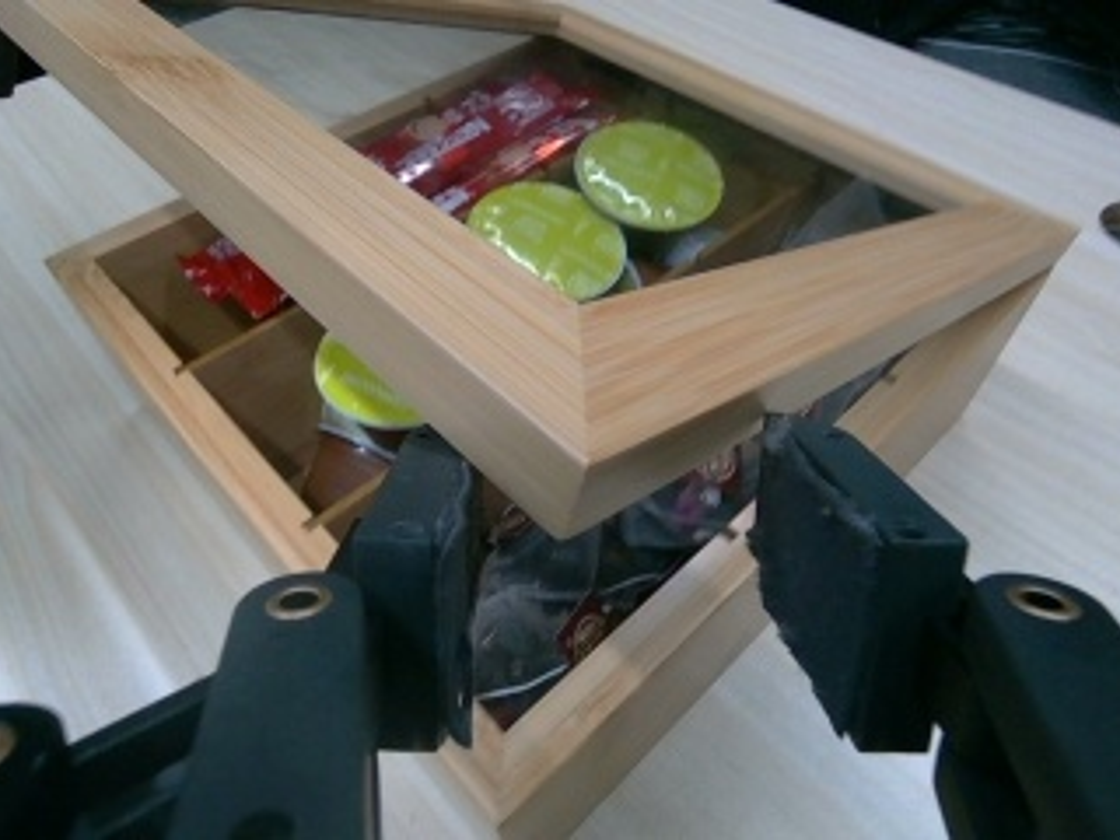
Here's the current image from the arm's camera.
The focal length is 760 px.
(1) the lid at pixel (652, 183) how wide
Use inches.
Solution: 2.1 inches
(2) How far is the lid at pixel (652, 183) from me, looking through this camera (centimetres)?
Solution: 26.7 centimetres
